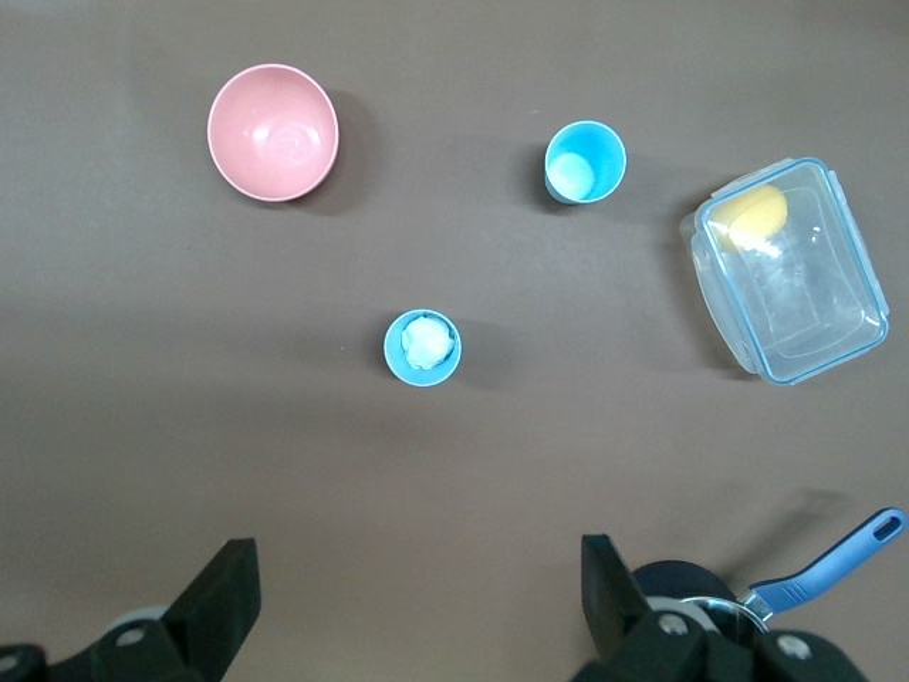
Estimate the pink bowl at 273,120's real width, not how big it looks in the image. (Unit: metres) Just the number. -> 0.134
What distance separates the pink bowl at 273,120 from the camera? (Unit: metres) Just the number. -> 0.589
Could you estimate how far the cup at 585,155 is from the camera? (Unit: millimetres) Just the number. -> 582
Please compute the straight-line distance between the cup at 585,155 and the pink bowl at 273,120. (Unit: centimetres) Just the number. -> 33.7
